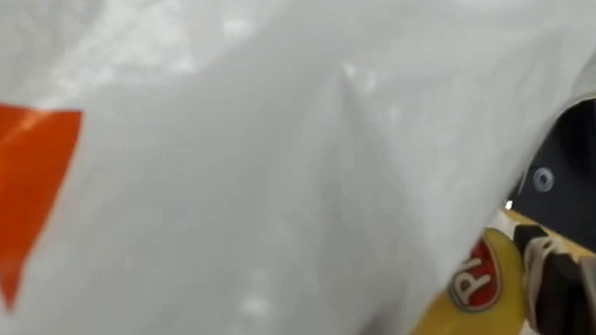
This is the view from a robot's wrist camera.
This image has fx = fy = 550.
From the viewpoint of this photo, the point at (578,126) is 44.1cm away.
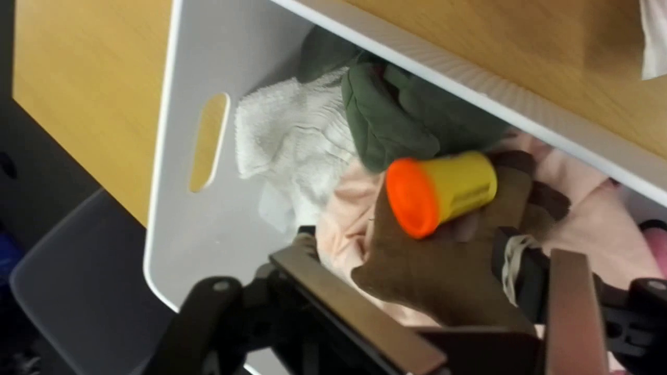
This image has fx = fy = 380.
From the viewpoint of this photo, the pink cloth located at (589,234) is 26.0cm away.
